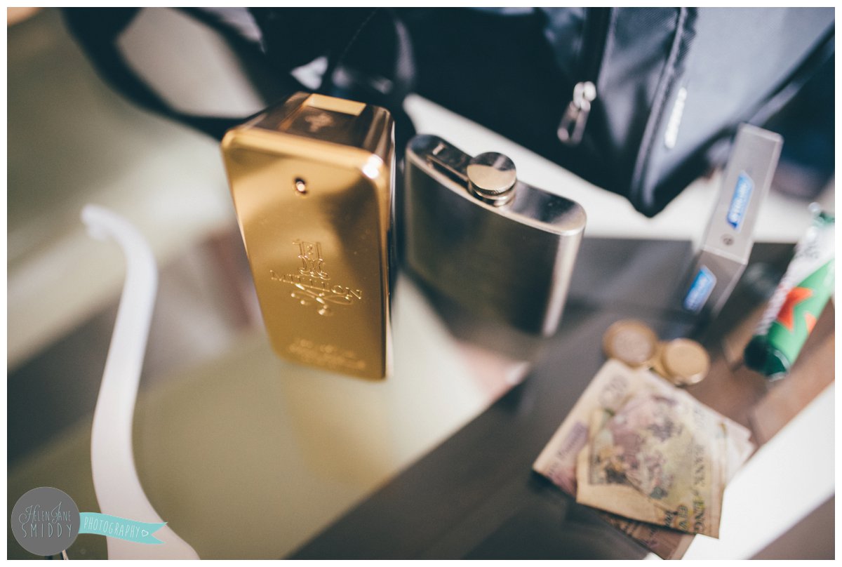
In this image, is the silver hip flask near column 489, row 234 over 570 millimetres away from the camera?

no

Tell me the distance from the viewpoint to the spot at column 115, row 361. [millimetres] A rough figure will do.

359 millimetres

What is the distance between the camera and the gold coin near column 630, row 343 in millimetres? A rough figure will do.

368 millimetres

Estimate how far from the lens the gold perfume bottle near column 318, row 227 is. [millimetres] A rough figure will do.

285 millimetres

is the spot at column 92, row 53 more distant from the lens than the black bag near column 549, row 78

yes

